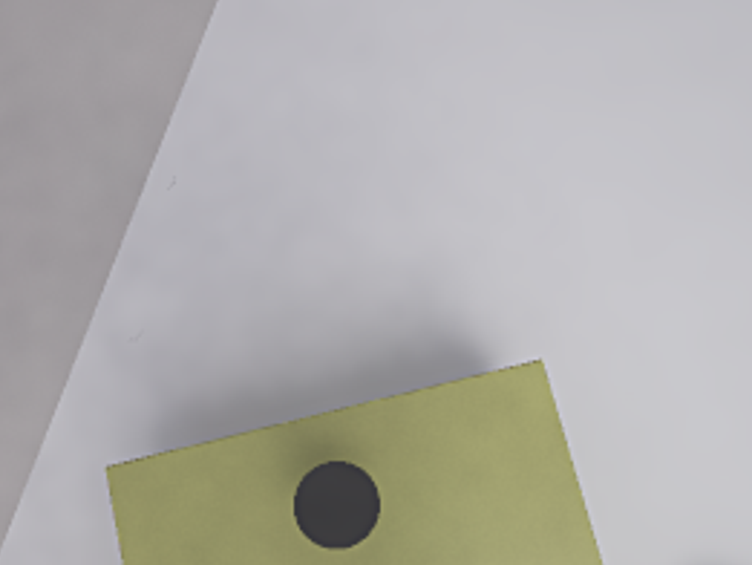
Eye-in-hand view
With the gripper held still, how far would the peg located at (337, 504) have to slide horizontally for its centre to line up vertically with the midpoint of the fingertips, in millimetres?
34
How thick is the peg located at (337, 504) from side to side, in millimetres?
16
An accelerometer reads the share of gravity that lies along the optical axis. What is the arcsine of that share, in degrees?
74
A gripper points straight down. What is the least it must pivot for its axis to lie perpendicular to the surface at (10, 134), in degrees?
0
